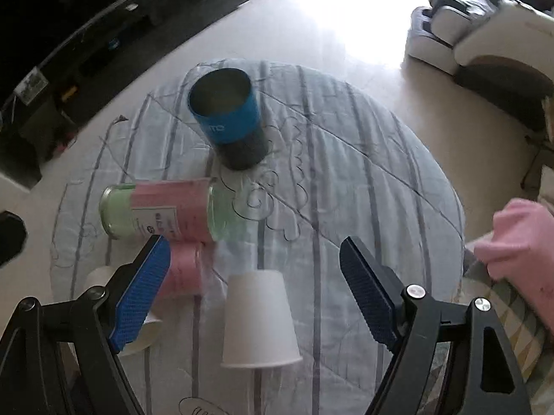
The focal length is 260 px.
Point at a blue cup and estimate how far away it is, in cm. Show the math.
Pixel: (221, 99)
Endpoints: (205, 134), (257, 103)
Apparent size = sqrt((257 - 205)**2 + (134 - 103)**2) = 61 px
Actual size ~ 5.8 cm
Depth = focal length * actual size / apparent size = 260 * 5.8 / 61 = 24.7 cm
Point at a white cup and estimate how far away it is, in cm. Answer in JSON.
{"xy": [259, 338], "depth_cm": 17.9}
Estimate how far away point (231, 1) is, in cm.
165.8
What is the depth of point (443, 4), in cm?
98.0
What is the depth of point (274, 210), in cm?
29.3
